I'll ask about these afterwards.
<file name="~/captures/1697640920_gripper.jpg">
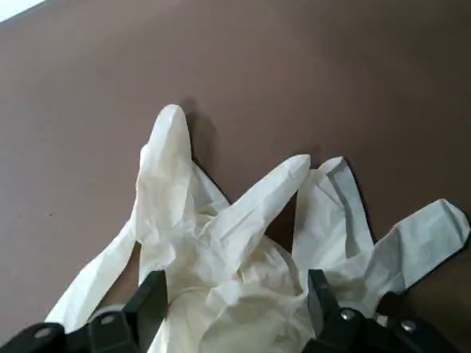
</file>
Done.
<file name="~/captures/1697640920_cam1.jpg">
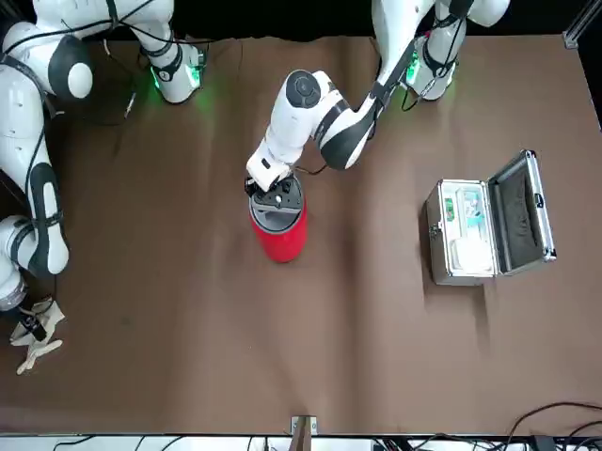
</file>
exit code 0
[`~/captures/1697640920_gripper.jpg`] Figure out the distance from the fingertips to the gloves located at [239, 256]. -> Looks like 18 mm.
